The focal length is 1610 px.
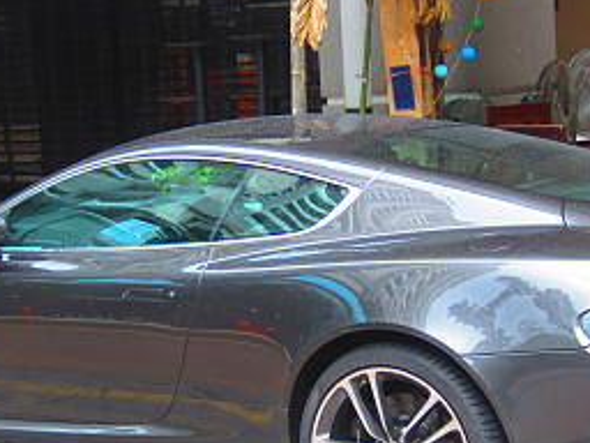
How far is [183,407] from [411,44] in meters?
4.54

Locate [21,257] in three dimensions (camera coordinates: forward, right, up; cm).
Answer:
(620, -105, -14)

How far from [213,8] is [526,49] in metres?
4.56

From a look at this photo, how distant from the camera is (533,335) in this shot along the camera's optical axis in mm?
4914

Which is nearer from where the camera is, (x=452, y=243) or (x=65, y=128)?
(x=452, y=243)

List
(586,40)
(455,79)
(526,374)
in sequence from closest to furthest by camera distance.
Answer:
(526,374) → (455,79) → (586,40)

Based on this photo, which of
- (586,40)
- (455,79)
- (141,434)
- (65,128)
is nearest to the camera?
(141,434)

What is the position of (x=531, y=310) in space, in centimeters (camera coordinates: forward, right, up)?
(494, 72, -27)

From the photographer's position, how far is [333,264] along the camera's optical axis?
536 centimetres

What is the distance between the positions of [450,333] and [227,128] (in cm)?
167

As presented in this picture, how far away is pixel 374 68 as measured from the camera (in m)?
10.5

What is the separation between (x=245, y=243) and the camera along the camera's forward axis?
568cm

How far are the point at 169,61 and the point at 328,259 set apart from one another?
10.7 meters

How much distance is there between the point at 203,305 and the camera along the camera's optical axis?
18.4 feet

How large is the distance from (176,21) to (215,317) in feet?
34.2

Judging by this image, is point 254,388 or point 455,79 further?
point 455,79

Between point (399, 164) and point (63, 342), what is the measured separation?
1.43m

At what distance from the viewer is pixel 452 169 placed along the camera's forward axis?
18.4 feet

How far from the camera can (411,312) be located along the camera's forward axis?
509 cm

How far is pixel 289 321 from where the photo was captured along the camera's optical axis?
5.37 metres

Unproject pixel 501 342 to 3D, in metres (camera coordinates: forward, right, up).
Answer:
(4.94, 0.63, -0.37)

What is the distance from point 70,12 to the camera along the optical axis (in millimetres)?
16544
